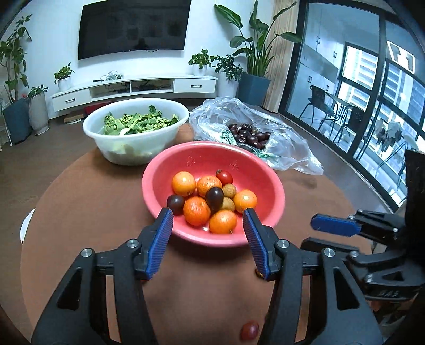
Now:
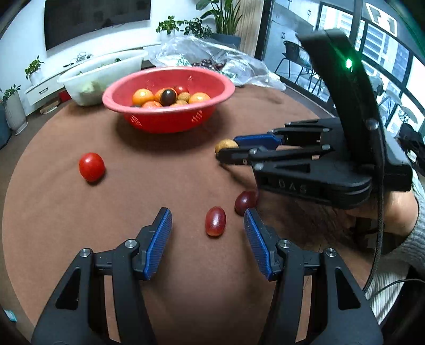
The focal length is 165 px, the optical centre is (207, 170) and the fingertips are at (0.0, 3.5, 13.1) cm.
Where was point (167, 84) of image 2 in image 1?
[211, 166]
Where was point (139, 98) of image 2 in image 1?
[180, 184]
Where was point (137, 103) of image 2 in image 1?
[178, 193]
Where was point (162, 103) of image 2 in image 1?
[208, 201]
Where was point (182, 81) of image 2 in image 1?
[227, 165]
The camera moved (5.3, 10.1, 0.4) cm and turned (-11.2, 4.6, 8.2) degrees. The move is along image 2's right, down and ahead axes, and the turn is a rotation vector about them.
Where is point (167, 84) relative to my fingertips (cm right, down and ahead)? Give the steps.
Match in image 1: (211, 166)
Lens distortion: too large to triangulate
Depth by eye ≈ 28.5 cm
Right of the camera ≈ -7.8 cm
Down from the camera ≈ -16.8 cm
Offset = (right, down, depth) - fingertips = (-7.8, -16.8, 28.5) - (0.0, 3.5, 13.1) = (-7.8, -20.3, 15.4) cm
Between the fingers? no
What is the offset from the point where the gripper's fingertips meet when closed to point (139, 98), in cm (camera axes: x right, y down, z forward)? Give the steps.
Match in image 1: (180, 184)
Lens distortion: too large to triangulate
Depth by eye ≈ 23.2 cm
Right of the camera ≈ -11.0 cm
Down from the camera ≈ -11.7 cm
Offset = (right, down, depth) - fingertips = (-11.0, -11.7, 23.2) - (0.0, 3.5, 13.1) = (-11.0, -15.2, 10.1) cm
Between the fingers? no
